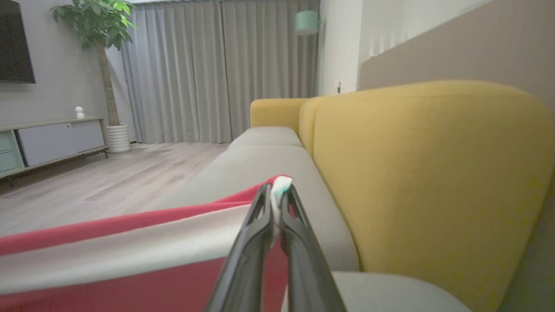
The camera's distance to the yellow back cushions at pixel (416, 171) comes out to 0.40 meters.
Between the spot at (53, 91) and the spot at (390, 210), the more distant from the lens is the spot at (53, 91).
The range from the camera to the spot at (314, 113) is 1.51 meters.
